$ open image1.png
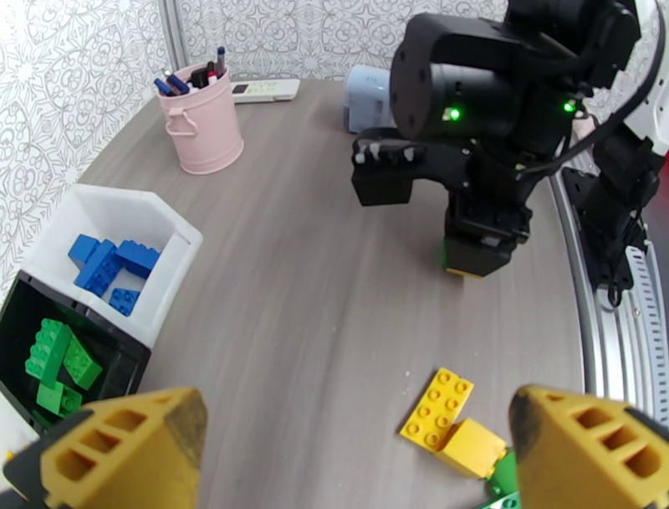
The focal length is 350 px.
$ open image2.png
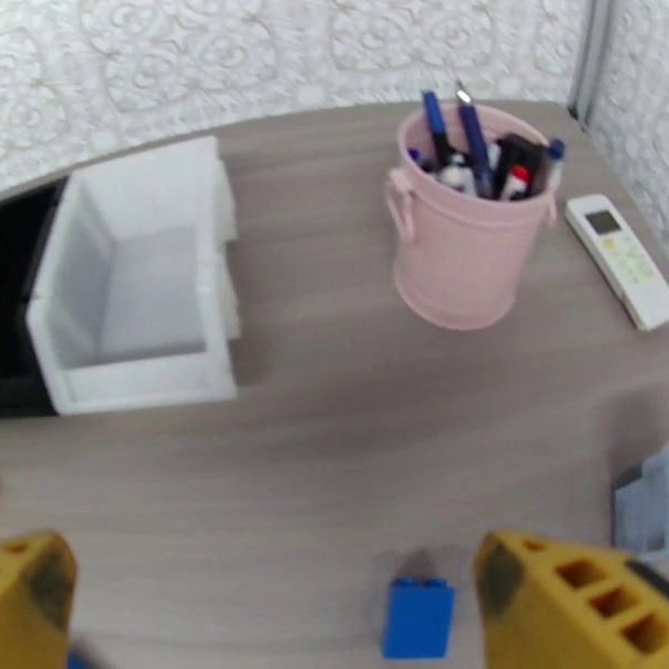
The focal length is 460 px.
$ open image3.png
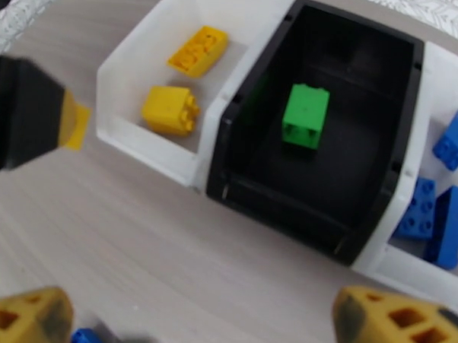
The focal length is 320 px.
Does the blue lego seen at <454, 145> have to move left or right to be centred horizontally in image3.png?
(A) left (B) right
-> A
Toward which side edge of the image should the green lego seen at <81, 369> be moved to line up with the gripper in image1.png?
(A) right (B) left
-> A
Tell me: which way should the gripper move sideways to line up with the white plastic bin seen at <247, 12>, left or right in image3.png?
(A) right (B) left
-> A
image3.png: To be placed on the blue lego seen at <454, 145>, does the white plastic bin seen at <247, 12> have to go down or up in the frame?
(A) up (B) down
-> B
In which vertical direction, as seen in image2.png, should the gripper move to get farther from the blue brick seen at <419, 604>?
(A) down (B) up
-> B
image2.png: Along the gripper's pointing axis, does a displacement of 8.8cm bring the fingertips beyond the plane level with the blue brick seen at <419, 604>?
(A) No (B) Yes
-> B
